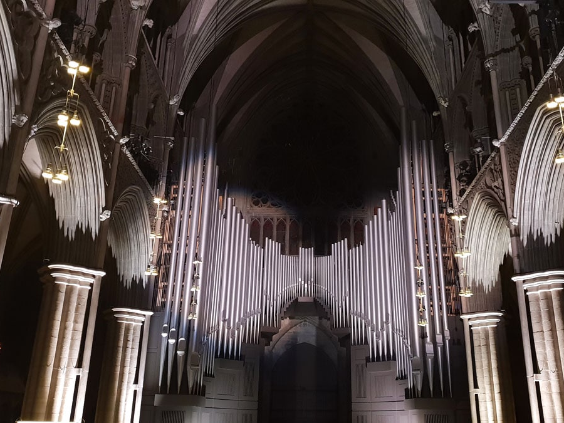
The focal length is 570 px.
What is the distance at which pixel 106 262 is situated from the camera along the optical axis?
17.8 m

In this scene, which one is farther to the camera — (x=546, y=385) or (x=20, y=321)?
(x=20, y=321)

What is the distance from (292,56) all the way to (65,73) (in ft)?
47.5

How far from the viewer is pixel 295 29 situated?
22183 millimetres

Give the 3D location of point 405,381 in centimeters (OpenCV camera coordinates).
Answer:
(375, 517, 1729)

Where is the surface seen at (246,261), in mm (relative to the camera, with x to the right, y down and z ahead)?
(-1208, 1718, 19726)

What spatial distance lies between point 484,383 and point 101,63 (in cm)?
1194

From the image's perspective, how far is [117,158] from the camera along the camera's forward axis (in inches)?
509

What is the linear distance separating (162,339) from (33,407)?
5.17m

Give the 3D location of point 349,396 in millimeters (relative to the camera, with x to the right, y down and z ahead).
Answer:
(2407, 6621, 20428)

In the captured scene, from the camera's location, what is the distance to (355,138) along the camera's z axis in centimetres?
2542

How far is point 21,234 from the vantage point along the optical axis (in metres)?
18.3

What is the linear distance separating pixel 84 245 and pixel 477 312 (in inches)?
381

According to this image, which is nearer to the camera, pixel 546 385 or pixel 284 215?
pixel 546 385

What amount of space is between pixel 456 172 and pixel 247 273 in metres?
7.67

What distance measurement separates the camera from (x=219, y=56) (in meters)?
21.1

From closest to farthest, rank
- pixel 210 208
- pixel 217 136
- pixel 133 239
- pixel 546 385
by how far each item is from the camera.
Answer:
pixel 546 385 < pixel 133 239 < pixel 210 208 < pixel 217 136

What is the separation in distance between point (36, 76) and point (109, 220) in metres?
4.20

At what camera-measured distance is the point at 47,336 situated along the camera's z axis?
433 inches

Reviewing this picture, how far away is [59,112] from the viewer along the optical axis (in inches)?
414

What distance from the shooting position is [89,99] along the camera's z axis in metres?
11.7

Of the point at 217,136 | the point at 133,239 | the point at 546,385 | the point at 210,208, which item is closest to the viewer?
the point at 546,385

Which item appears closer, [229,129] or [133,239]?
[133,239]
